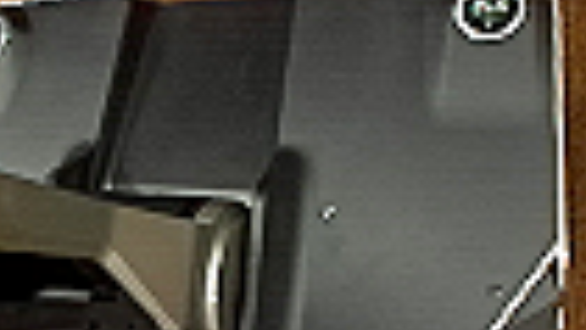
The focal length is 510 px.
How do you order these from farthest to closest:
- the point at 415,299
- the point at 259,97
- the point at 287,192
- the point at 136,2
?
the point at 136,2 > the point at 259,97 > the point at 287,192 > the point at 415,299

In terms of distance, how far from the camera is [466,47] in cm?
41.0

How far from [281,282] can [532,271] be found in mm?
179

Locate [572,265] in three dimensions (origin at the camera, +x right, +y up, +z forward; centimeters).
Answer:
(34.0, -12.3, 61.8)

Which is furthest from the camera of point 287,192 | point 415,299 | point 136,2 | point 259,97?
point 136,2

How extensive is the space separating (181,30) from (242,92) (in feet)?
0.372

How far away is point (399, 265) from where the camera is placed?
374 mm

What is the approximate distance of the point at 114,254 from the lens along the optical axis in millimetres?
299

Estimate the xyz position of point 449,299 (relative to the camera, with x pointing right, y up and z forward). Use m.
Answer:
(0.111, -0.096, 0.359)

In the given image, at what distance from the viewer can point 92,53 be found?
52.4cm

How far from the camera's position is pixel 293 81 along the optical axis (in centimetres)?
43.8

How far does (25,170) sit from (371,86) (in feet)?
1.140

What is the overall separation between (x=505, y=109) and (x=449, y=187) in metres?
0.075

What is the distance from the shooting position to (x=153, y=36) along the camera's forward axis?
53.7cm

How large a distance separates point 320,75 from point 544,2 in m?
0.185

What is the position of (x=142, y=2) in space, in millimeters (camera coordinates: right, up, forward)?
(-161, 173, 541)

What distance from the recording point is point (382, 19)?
0.436 metres

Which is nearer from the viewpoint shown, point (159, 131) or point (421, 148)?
point (421, 148)

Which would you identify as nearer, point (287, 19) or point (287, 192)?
point (287, 192)

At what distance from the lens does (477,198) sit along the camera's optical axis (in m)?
0.376

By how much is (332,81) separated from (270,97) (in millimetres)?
65

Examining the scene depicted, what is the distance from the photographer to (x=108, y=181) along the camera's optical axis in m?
0.485

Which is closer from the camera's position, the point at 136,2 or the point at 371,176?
the point at 371,176
